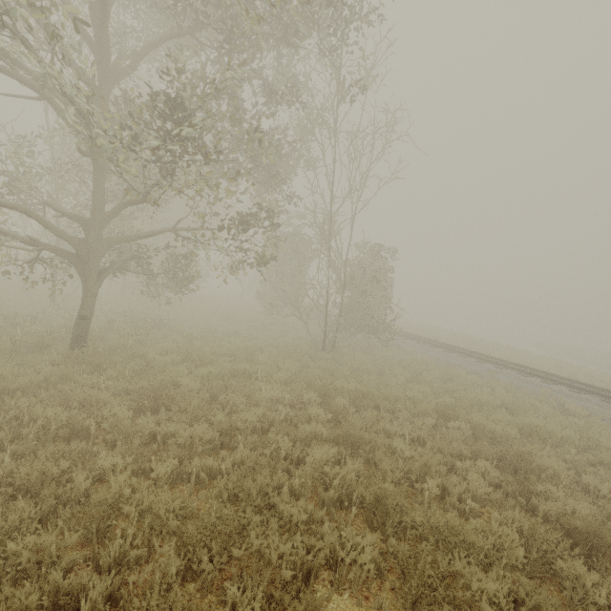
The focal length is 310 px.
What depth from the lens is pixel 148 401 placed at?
20.9 ft

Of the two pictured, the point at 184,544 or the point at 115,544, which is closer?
the point at 115,544

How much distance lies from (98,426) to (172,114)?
6.35 m

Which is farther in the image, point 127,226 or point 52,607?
point 127,226

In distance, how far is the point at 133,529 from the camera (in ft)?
11.6

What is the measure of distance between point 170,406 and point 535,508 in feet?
23.4

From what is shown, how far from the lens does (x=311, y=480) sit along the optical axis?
183 inches

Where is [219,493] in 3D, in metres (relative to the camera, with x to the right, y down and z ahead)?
(-1.18, 2.56, 4.17)

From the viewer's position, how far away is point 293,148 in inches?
426

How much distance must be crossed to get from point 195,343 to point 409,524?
9340 millimetres

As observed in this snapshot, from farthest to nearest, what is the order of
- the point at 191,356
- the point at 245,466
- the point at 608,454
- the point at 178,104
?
the point at 191,356 > the point at 608,454 > the point at 178,104 > the point at 245,466

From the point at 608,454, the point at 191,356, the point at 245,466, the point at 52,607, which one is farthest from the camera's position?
the point at 191,356

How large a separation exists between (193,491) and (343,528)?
2236mm

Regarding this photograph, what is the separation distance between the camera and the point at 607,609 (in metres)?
3.40

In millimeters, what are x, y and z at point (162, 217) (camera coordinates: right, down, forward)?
(-8825, -5461, 18891)

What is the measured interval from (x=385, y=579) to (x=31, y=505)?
4.14 m

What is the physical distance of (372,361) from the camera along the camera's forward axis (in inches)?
558

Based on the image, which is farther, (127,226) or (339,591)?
(127,226)

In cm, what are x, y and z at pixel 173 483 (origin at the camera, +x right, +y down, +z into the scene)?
(-198, 267, 458)

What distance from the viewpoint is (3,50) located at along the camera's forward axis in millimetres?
6512

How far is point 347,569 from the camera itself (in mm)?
3445

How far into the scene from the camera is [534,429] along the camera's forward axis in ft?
26.2
